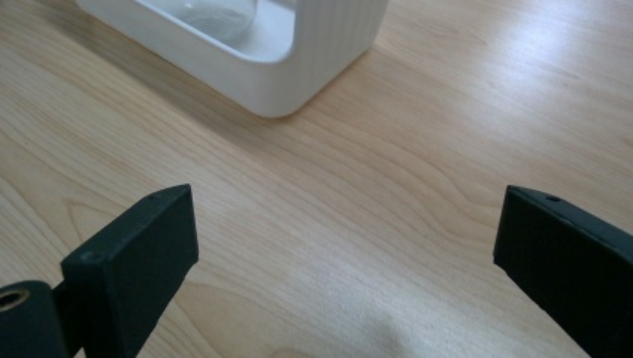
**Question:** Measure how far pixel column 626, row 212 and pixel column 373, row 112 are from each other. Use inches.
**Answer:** Approx. 6.0 inches.

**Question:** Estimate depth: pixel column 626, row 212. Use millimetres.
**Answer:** Approx. 180 millimetres.

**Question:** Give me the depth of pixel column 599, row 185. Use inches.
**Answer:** Approx. 7.5 inches.

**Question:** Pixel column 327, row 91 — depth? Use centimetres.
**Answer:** Approx. 22.4 centimetres.

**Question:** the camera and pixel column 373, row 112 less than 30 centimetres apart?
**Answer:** Yes.

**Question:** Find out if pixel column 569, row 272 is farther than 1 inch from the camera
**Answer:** Yes.

